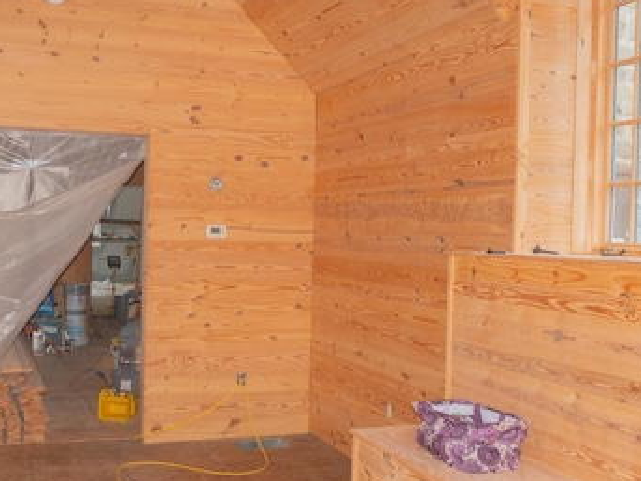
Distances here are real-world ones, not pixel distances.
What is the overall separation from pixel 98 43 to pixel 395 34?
1917mm

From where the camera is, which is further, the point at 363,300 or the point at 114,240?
the point at 114,240

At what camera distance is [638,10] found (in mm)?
3011

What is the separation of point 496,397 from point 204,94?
2.92m

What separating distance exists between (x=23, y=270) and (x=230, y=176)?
1.43 meters

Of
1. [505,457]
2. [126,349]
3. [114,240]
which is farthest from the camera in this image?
[114,240]

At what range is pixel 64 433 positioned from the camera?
484cm

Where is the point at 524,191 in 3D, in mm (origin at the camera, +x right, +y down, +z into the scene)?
(828, -198, 3207)

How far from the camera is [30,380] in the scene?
4776mm

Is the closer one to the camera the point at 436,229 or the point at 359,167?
the point at 436,229

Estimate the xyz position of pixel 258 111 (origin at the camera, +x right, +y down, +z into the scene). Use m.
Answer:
(-0.41, -0.85, 5.05)

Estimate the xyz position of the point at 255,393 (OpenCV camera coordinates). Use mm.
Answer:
(-437, 1015, 5047)

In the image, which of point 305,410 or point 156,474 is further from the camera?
point 305,410

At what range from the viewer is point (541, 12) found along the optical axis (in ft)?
10.4

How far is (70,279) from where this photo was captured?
844cm

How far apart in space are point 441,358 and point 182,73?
2471 millimetres

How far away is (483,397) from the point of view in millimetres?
2910

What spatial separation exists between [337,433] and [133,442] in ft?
4.24

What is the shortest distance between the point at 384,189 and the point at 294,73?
1.26 metres

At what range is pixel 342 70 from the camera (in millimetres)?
4645

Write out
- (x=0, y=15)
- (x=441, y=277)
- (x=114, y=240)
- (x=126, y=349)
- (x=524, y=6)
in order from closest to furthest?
(x=524, y=6) → (x=441, y=277) → (x=0, y=15) → (x=126, y=349) → (x=114, y=240)

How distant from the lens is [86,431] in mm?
4912

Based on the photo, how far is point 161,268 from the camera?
190 inches
